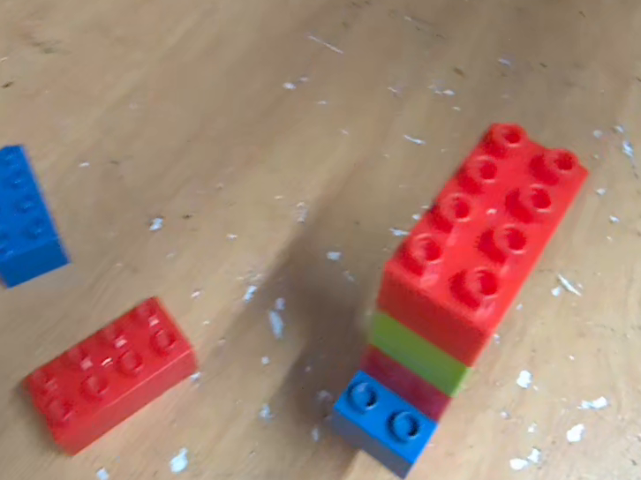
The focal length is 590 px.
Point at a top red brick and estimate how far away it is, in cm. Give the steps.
Pixel: (464, 261)
Edges: (417, 334), (539, 146)
Size in the image = sqrt((539 - 417)^2 + (334 - 146)^2) = 224 px
True size: about 6.4 cm
Distance from the camera = focal length * true size / size in the image = 590 * 6.4 / 224 = 16.9 cm
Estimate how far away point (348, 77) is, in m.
0.352
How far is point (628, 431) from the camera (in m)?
0.254
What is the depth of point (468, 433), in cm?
25.2
